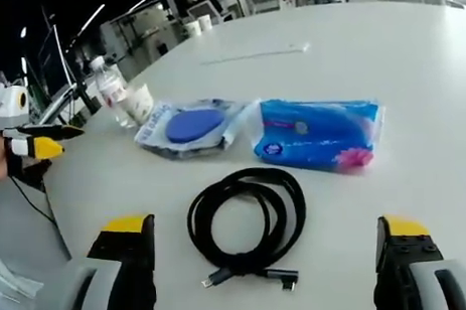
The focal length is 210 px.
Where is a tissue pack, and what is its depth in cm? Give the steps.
Pixel: (318, 133)
Endpoints: (315, 169), (319, 102)
Size in the image = sqrt((319 - 315)^2 + (169 - 102)^2) = 67 px
Actual size: about 7.2 cm
Distance from the camera = focal length * actual size / size in the image = 210 * 7.2 / 67 = 22.6 cm
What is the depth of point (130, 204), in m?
0.236
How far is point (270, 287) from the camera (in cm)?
13.1
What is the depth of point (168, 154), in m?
0.299
